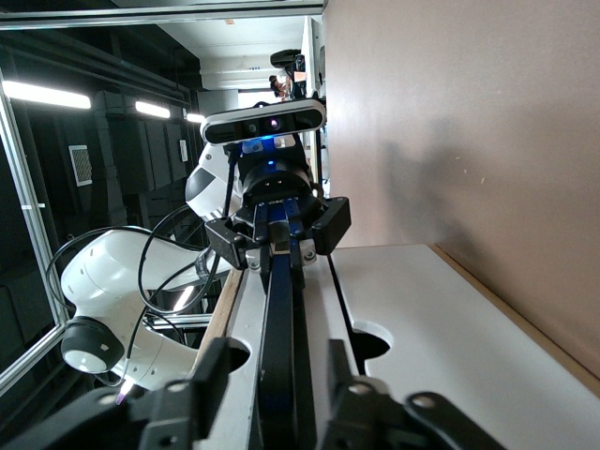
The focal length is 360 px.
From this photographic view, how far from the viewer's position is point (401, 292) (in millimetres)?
264

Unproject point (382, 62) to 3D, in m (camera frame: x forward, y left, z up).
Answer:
(0.541, -0.119, 0.246)

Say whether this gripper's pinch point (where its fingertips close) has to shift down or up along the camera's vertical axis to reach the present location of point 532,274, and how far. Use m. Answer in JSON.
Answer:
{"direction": "up", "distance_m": 0.030}

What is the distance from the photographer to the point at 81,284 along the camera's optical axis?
1.849ft

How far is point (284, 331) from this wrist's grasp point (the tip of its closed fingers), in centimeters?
1.2

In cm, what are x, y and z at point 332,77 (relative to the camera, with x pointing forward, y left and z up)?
(112.0, -9.2, 46.2)

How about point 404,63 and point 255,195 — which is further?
point 404,63

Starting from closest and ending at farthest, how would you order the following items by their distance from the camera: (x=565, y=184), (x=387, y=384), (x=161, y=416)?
(x=161, y=416) → (x=387, y=384) → (x=565, y=184)

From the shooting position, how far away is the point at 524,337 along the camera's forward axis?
8.09 inches

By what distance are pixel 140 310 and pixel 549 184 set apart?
61.2cm

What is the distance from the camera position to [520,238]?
236 millimetres

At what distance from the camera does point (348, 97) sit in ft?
2.772

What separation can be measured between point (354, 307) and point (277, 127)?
17.1 cm

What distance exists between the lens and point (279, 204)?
32.3cm

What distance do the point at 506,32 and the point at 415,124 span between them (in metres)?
0.182

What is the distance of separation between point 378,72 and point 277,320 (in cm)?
50.7

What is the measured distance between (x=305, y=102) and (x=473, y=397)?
0.824ft

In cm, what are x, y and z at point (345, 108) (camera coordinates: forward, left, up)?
(90.0, -10.7, 29.4)

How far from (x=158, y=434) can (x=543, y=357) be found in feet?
0.623

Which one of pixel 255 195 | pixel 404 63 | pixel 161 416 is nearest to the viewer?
pixel 161 416

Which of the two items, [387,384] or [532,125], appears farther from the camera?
[532,125]

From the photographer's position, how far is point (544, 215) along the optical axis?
8.36 inches

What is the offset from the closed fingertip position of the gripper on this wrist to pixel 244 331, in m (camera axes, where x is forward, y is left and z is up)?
(0.065, 0.026, -0.007)

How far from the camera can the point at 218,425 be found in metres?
0.158

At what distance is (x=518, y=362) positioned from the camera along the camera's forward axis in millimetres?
185

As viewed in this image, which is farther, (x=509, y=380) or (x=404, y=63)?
(x=404, y=63)

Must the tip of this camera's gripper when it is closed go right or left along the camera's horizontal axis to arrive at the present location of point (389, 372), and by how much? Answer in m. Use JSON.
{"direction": "right", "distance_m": 0.055}
